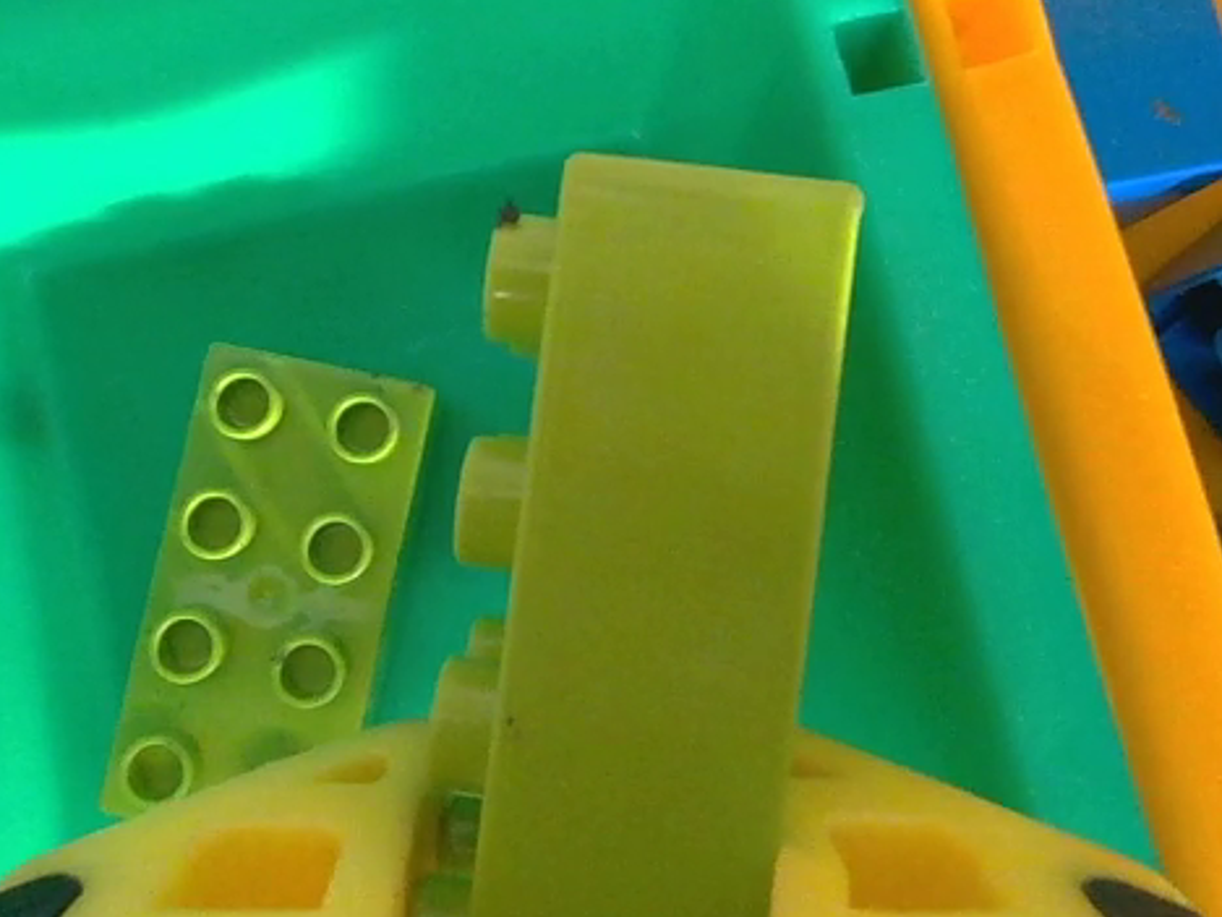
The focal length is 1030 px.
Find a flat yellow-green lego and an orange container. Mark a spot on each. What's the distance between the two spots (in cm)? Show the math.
Flat yellow-green lego: pixel (272, 573), depth ≈ 13.5 cm
Orange container: pixel (1056, 288), depth ≈ 8.5 cm
Offset across the image ≈ 8.6 cm
Depth offset = 13.5 - 8.5 = 5.0 cm
Total distance = sqrt(offset across the image^2 + depth offset^2) = sqrt(8.6^2 + 5.0^2) = 9.9 cm
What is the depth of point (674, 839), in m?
0.065
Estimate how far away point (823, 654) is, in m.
0.128
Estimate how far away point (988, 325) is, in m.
0.085
